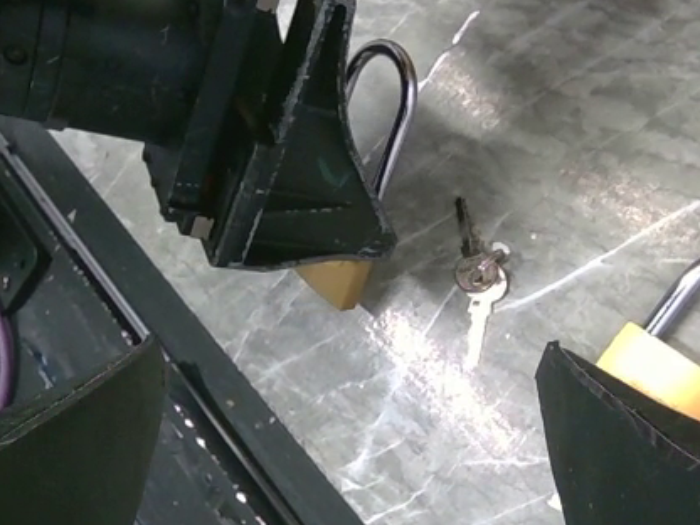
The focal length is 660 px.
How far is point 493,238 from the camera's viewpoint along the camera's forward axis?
0.947 ft

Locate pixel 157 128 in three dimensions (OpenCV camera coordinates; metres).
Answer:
(-0.062, -0.043, 0.218)

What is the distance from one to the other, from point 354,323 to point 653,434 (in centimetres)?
23.0

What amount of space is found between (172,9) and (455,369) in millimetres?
179

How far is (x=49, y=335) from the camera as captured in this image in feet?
1.382

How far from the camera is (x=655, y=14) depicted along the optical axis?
0.271 metres

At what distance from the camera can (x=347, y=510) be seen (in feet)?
0.998

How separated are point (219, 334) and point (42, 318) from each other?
147mm

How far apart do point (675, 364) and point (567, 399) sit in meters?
0.128

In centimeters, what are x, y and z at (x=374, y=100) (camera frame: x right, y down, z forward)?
(1.2, -8.1, 33.4)

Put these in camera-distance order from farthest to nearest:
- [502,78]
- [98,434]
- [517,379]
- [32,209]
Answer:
1. [32,209]
2. [502,78]
3. [517,379]
4. [98,434]

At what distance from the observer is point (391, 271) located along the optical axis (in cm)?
31.1

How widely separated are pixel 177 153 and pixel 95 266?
0.760 feet

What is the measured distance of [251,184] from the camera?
0.215 metres

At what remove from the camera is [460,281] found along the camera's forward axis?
29.2cm

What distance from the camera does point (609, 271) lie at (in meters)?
0.261

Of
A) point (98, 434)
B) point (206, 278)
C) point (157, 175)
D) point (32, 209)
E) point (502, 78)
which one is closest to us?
point (98, 434)

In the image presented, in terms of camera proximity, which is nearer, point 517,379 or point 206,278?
point 517,379

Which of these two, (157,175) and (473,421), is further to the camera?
(473,421)

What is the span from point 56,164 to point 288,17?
0.198 meters

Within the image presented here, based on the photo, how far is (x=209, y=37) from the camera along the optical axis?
0.201 meters

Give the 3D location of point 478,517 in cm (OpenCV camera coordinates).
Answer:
(5.4, 10.6, 27.0)

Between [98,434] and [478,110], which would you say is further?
[478,110]
